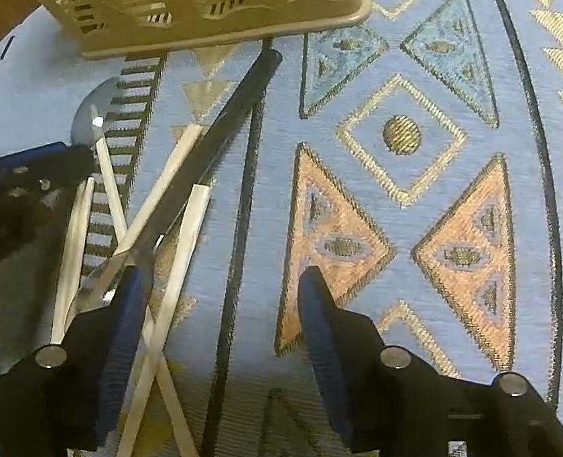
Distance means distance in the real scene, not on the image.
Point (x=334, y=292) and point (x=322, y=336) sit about five centimetres from each other.
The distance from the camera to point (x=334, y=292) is fifteen centimetres.
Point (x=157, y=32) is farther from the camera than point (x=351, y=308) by five centimetres.
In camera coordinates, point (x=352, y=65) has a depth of eighteen centimetres.
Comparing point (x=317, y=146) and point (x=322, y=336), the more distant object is point (x=317, y=146).
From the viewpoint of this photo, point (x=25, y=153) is seventeen centimetres away.
